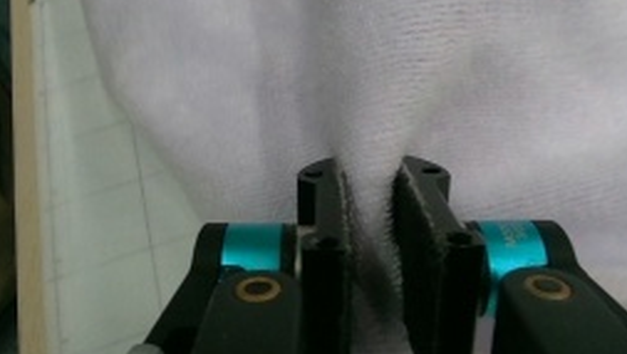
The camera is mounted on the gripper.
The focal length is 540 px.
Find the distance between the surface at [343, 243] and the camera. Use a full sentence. The camera's distance to the surface at [343, 243] comes out to 78 mm.
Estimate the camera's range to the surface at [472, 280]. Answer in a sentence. The distance between the lens and the surface at [472, 280] is 76 mm.
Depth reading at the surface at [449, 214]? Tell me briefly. The surface at [449, 214] sits 83 mm from the camera.
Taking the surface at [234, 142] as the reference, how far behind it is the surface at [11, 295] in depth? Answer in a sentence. Taking the surface at [234, 142] as the reference, the surface at [11, 295] is farther away by 108 mm.
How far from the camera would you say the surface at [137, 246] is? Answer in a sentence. The photo places the surface at [137, 246] at a depth of 127 mm.
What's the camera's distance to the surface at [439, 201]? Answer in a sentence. The range from the camera to the surface at [439, 201] is 87 mm.
